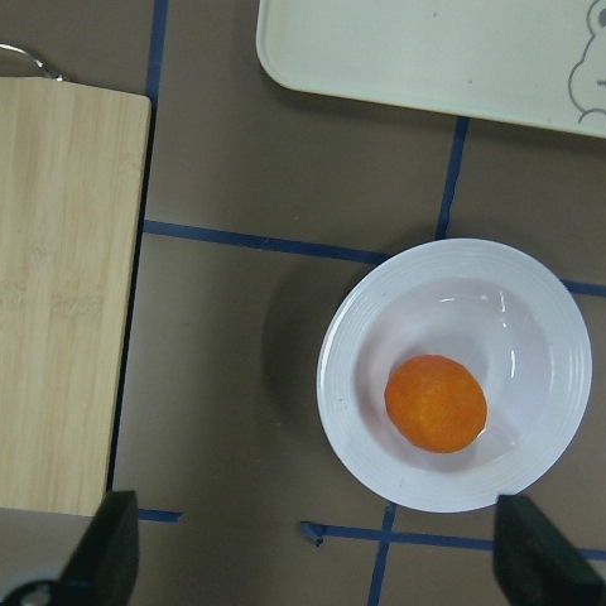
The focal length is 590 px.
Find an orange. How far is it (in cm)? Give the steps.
Location: (434, 398)
Edge pixels: (399, 366), (472, 439)
Apparent size = √((472 - 399)² + (439 - 366)²) = 103 px
True size ≈ 7.5 cm
Depth = focal length × true size / apparent size = 590 × 7.5 / 103 = 43.0 cm
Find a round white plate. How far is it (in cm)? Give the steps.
Location: (477, 303)
Edge pixels: (354, 474), (553, 275)
Apparent size = √((553 - 354)² + (474 - 275)²) = 281 px
True size ≈ 21.9 cm
Depth = focal length × true size / apparent size = 590 × 21.9 / 281 = 46.0 cm
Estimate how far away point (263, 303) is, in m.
0.471
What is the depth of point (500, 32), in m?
0.450
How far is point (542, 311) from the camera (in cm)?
46.1
